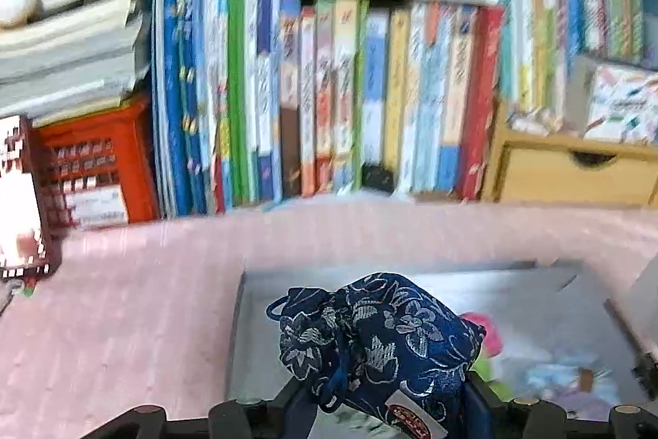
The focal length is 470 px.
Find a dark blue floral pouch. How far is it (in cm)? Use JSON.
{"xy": [378, 346], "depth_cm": 13.7}
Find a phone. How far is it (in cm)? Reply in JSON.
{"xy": [21, 245], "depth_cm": 34.6}
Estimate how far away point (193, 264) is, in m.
0.400
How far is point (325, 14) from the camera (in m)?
0.403
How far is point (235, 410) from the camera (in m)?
0.097
